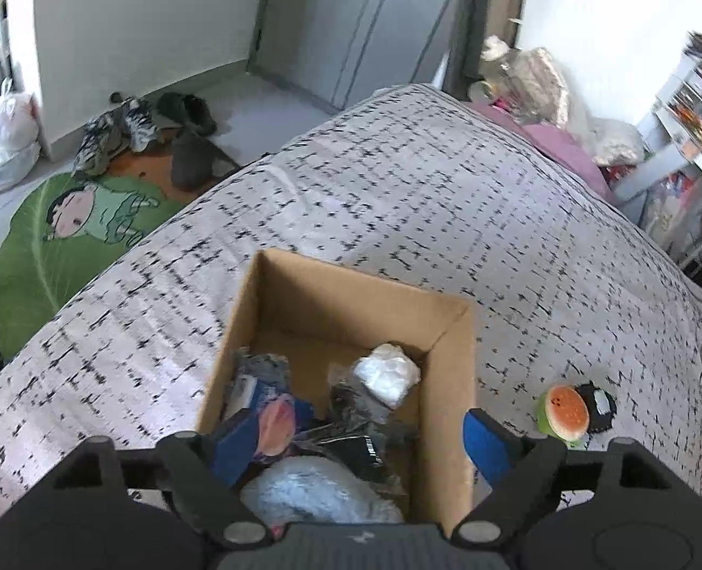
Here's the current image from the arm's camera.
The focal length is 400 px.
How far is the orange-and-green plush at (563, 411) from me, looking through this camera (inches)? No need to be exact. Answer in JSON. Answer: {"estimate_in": 12}
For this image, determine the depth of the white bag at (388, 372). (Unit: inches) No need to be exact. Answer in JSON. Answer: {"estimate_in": 12}
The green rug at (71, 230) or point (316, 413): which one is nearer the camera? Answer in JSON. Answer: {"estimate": "point (316, 413)"}
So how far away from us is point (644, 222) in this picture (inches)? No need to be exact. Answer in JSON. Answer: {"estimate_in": 36}
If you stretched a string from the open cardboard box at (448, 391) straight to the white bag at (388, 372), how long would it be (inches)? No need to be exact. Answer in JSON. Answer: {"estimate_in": 2}
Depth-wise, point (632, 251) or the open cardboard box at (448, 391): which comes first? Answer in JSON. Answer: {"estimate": "open cardboard box at (448, 391)"}
